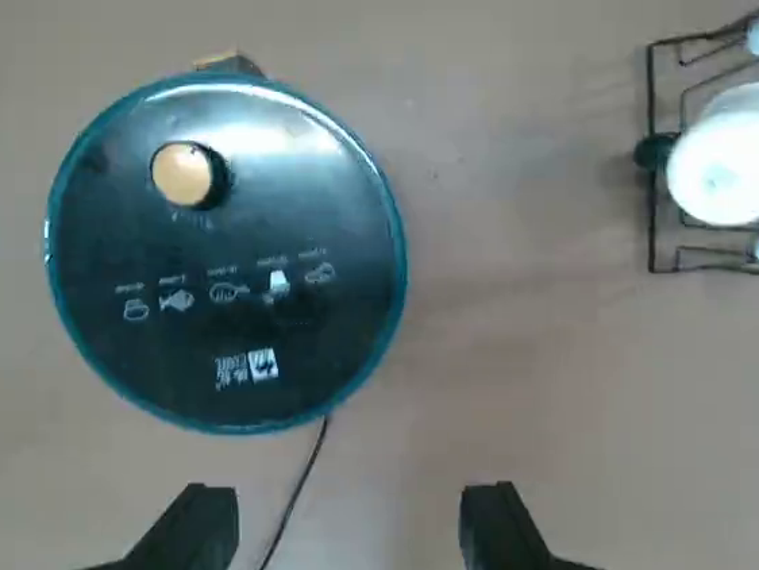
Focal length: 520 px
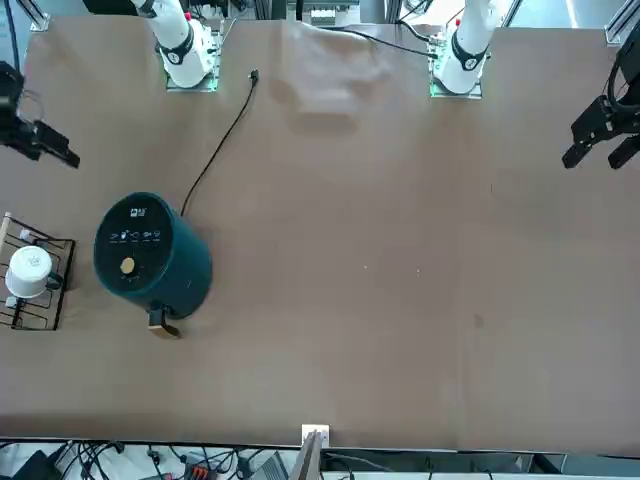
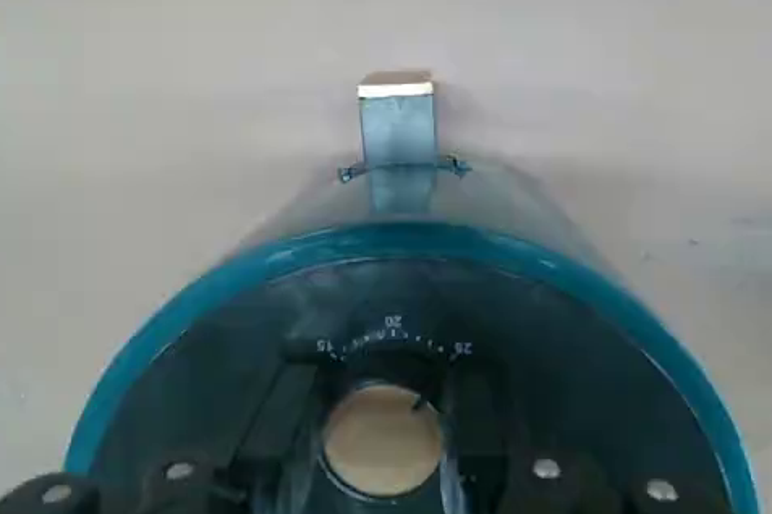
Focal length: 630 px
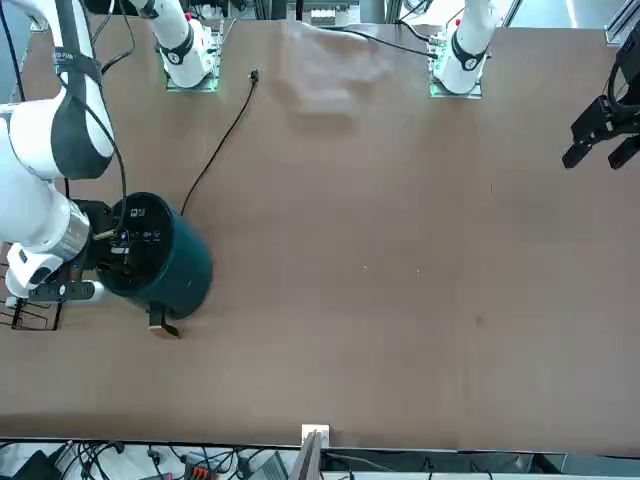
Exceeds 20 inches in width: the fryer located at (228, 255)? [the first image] no
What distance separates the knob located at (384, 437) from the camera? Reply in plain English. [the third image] About 6.1 inches from the camera.
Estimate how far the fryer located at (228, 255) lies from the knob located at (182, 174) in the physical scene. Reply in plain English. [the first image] Approximately 2.0 inches.
